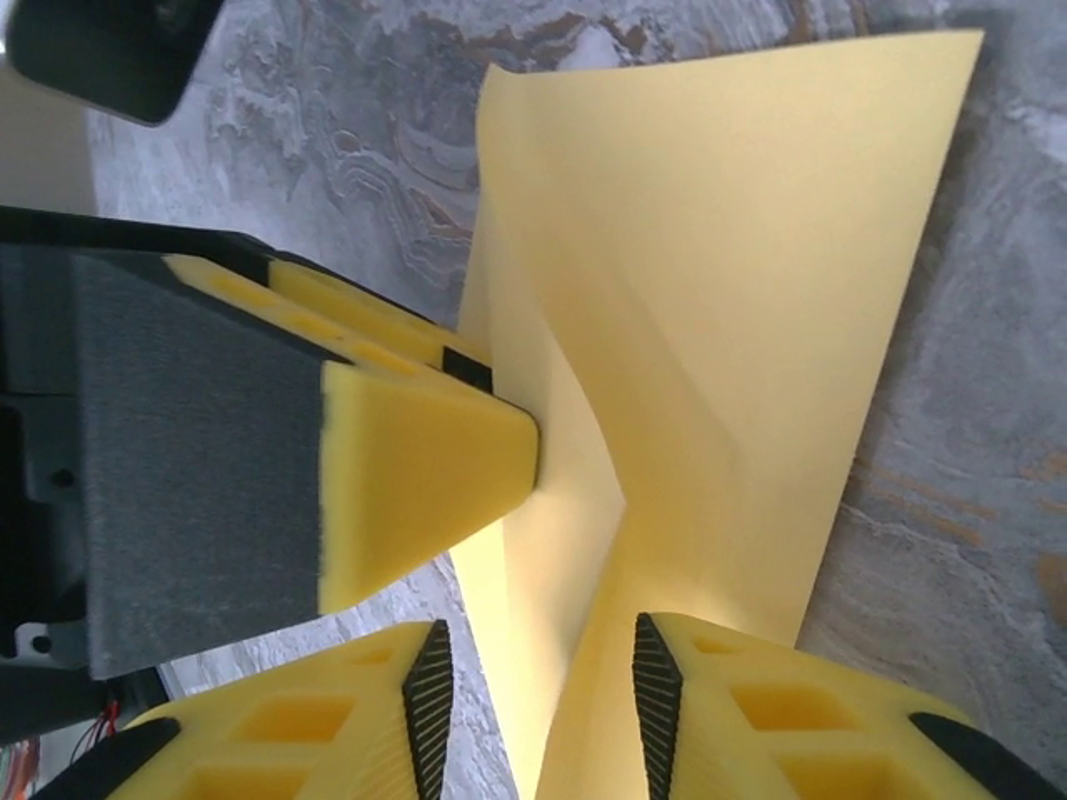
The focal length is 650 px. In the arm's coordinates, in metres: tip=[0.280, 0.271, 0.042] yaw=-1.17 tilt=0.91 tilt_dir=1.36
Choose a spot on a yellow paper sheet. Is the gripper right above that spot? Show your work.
Yellow paper sheet: at (702, 225)
Spot straight below the gripper: (658, 606)
Error right in the picture ≈ 0.012 m
Error up in the picture ≈ 0.063 m
Picture right, in the arm's axes = (cos(yaw), sin(yaw)) = (cos(-1.17), sin(-1.17)) = (0.390, -0.921)
Picture up, in the arm's axes = (-sin(yaw), cos(yaw)) = (0.921, 0.390)
Move = error right × picture right + error up × picture up = 0.012 × (0.390, -0.921) + 0.063 × (0.921, 0.390) = (0.063, 0.014) m
Target = tip + move = (0.280, 0.271) + (0.063, 0.014) = (0.343, 0.285) m
Distance to move = √(0.063² + 0.014²) = 0.065 m
Lined up (within 0.02 m)? 0.065 ≥ 0.02, so no
